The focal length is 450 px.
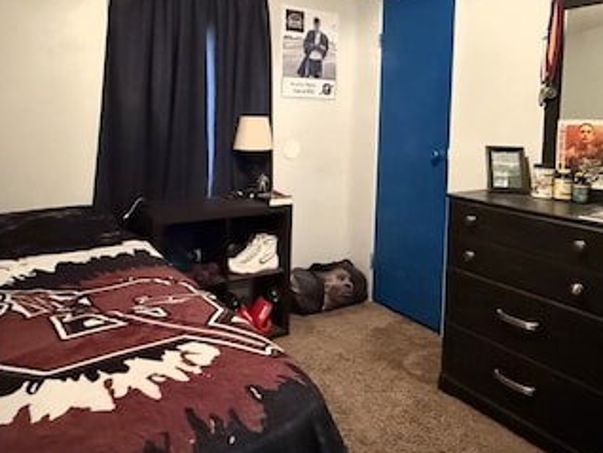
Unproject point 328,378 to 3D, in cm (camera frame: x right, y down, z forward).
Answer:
(15, 71, 241)

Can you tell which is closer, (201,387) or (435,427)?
(201,387)

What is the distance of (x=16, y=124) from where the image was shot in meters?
2.39

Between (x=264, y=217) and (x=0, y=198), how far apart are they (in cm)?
141

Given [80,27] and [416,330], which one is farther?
[416,330]

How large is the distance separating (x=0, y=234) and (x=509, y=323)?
87.0 inches

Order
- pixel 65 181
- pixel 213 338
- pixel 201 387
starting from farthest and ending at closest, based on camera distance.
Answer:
1. pixel 65 181
2. pixel 213 338
3. pixel 201 387

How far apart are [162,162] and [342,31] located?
5.27 feet

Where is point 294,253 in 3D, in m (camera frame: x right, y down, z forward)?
(-0.04, 0.15, 3.40)

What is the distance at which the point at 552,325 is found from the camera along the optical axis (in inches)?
70.7

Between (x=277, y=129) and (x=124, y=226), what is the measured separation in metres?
1.15

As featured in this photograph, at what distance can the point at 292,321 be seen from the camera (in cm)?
307

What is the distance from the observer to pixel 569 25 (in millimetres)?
1931

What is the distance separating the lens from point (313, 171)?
131 inches

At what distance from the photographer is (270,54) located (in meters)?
2.86

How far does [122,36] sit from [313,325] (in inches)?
81.0

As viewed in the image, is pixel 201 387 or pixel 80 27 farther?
pixel 80 27

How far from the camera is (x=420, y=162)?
9.37ft

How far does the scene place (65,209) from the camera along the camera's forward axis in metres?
2.51

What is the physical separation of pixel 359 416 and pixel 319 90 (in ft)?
6.82

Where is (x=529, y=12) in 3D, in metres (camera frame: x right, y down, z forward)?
(1.17, -1.10, 2.10)

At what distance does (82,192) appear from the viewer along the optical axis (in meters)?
2.62

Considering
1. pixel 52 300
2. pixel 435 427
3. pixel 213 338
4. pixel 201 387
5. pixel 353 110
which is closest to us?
pixel 201 387
